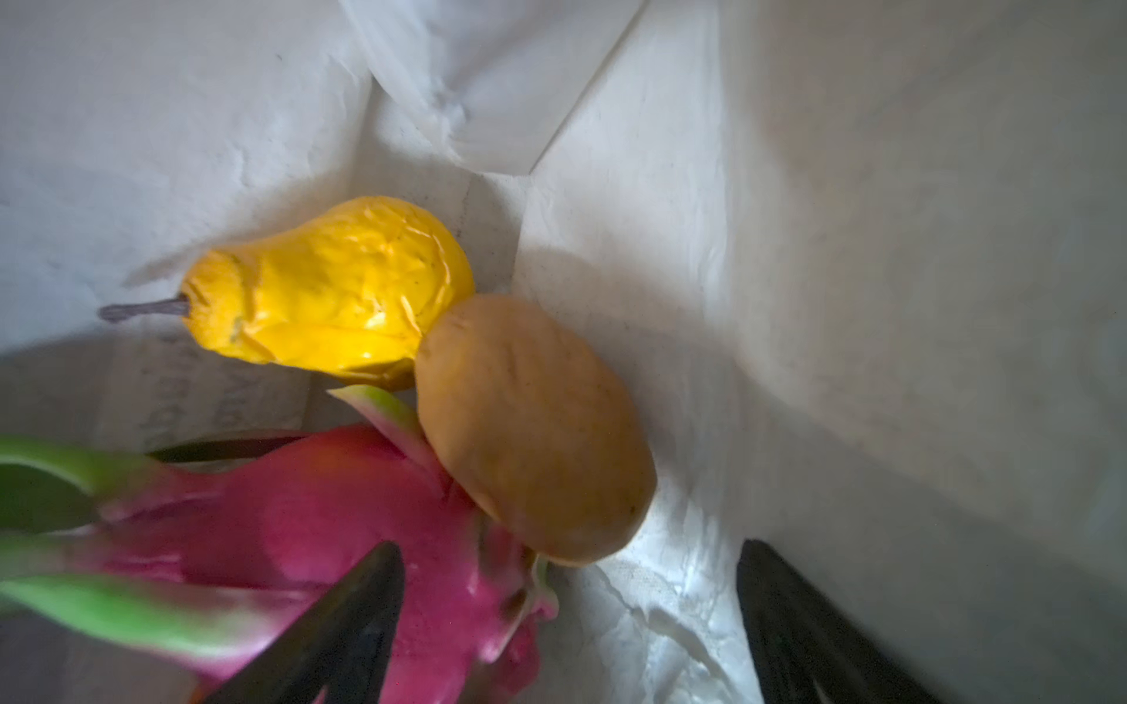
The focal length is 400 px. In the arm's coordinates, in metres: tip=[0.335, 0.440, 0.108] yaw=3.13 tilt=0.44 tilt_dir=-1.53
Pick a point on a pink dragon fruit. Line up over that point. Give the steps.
Pink dragon fruit: pixel (205, 558)
Where the gripper would land: (565, 547)
Gap right in the image ≈ -0.083 m
Gap up in the image ≈ 0.002 m
Image right, in the arm's axes = (cos(yaw), sin(yaw)) = (cos(3.13), sin(3.13)) = (-1.000, 0.012)
Image up, in the arm's axes = (-sin(yaw), cos(yaw)) = (-0.012, -1.000)
Move = gap right × image right + gap up × image up = -0.083 × (-1.000, 0.012) + 0.002 × (-0.012, -1.000) = (0.083, -0.003) m
Goal = tip + move = (0.335, 0.440) + (0.083, -0.003) = (0.418, 0.437) m
Distance to move = √(0.083² + (-0.003)²) = 0.083 m
Already lined up (within 0.02 m)? 0.083 ≥ 0.02, so no
